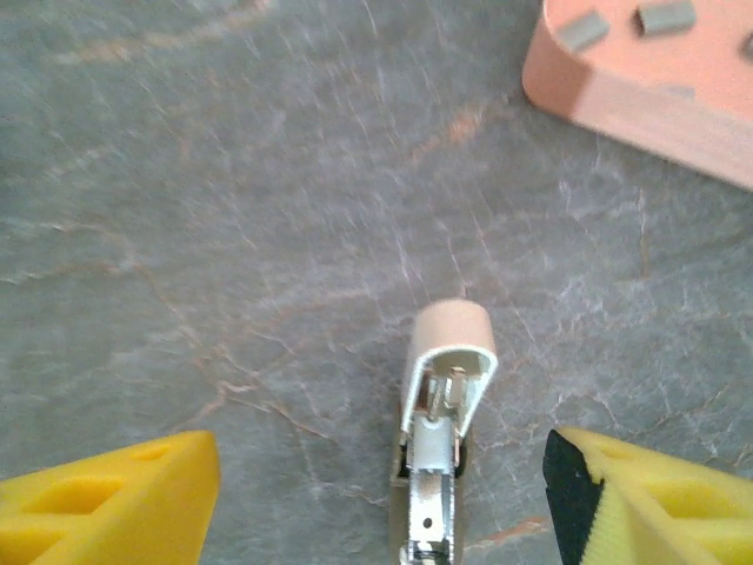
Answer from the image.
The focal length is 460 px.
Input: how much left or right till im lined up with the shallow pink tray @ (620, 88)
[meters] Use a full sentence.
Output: With respect to the gripper tips, the lateral displacement of the shallow pink tray @ (620, 88) is 0.090 meters right.
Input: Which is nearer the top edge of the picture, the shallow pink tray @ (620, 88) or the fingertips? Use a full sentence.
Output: The shallow pink tray @ (620, 88) is nearer the top of the picture than the fingertips.
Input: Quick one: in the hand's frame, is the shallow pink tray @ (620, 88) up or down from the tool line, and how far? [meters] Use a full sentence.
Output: The gripper's vertical error to the shallow pink tray @ (620, 88), expressed in its own frame, is 0.063 meters up.
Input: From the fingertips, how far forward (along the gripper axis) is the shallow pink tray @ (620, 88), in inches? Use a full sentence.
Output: For the fingertips to be even with the shallow pink tray @ (620, 88), the arm must advance 4.6 inches.
